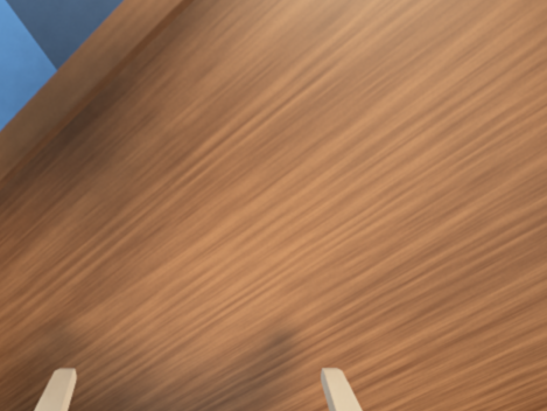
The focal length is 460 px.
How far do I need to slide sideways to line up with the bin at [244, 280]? Right by 1.6 cm
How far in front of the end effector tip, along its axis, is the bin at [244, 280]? Roughly 3.5 cm
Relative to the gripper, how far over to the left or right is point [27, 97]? Left by 4.9 cm
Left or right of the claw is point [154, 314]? Left
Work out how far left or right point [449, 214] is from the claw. Right by 7.8 cm
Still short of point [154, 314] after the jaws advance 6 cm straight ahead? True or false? False
